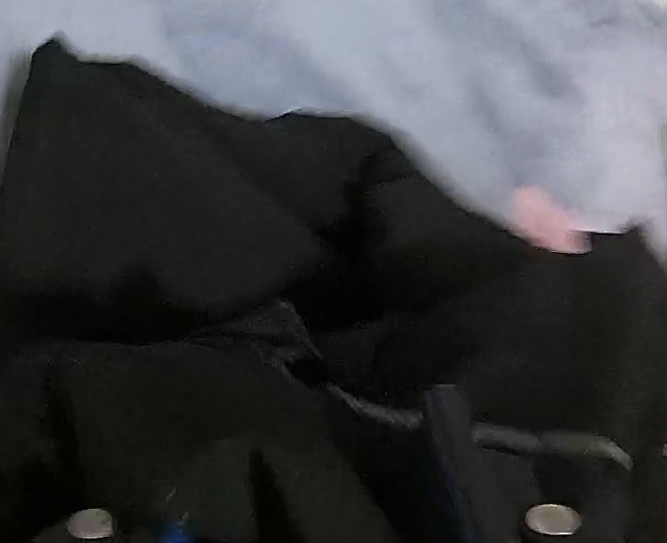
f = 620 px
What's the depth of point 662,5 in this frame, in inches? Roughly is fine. 30 in
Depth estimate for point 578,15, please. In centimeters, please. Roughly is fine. 59 cm
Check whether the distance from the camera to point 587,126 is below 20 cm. No
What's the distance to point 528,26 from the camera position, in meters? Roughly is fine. 0.50 m
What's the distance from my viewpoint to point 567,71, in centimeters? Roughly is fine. 54 cm
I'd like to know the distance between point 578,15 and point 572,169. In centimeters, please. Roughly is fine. 20 cm
